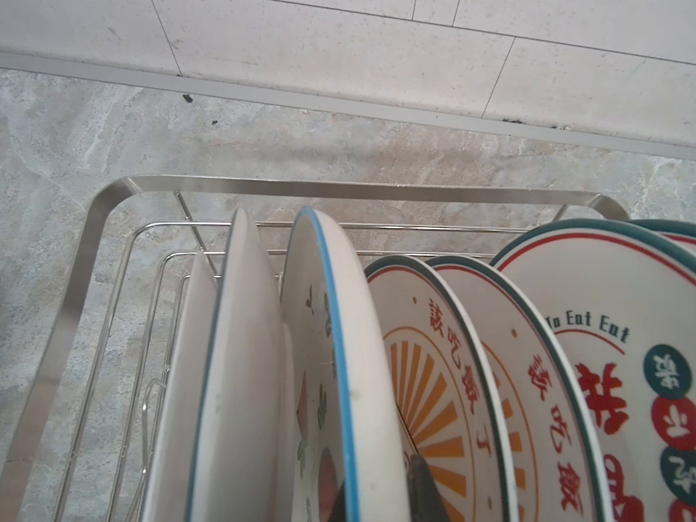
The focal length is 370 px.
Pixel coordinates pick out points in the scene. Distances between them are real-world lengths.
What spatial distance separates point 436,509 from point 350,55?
15.27 inches

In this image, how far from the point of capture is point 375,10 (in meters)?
0.34

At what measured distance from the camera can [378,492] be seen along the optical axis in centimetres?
6.4

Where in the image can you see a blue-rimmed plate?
(313, 313)

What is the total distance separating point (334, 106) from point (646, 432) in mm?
360

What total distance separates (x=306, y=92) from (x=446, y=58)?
0.15 m

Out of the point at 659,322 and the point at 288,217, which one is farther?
the point at 288,217

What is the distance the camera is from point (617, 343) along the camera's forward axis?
0.15 m

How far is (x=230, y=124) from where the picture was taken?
374 millimetres

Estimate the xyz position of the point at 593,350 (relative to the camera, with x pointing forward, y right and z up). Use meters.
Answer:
(0.162, 0.114, -0.039)

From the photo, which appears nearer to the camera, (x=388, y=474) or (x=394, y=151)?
(x=388, y=474)

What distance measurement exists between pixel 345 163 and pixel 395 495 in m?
0.32

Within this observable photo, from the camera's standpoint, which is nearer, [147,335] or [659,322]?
[659,322]

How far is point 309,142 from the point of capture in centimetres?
36.8

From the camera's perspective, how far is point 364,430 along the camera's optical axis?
6.9cm

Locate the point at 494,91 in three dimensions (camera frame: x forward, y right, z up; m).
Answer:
(0.388, 0.158, 0.169)

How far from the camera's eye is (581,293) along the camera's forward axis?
16.8cm

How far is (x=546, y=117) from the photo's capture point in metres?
0.40
